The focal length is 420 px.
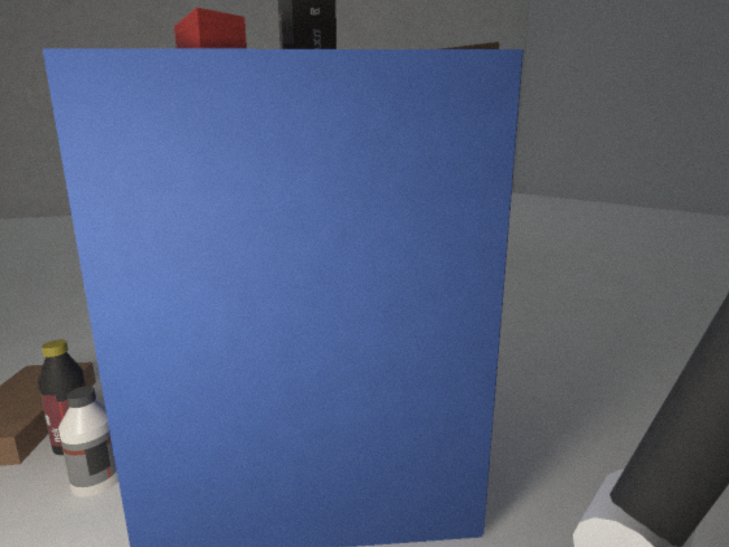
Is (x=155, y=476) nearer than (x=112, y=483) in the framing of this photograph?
Yes

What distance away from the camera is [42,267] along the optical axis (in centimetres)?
162.8

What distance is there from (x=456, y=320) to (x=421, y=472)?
174mm

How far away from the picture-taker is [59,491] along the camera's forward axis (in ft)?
1.757

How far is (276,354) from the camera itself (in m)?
0.397

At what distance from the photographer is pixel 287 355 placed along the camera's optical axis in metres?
0.399

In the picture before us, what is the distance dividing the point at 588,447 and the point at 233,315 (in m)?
0.558

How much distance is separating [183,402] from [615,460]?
58.2 cm

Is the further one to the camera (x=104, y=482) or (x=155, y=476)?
(x=104, y=482)

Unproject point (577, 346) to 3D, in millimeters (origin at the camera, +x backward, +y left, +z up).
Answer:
(-956, -475, -162)

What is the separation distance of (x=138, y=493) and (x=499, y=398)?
57.5 centimetres

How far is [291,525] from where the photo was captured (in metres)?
0.454

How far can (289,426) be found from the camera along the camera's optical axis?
1.380ft

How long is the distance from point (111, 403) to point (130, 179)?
215mm

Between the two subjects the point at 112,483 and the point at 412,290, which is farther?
the point at 112,483

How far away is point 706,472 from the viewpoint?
8.90 inches

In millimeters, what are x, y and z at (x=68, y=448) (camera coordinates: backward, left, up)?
(-509, 368, -218)

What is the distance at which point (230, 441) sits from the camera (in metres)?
0.418

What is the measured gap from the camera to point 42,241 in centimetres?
214.6

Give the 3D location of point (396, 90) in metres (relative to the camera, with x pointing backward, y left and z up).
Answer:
(-0.344, -0.027, 0.153)

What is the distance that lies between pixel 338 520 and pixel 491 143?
416mm
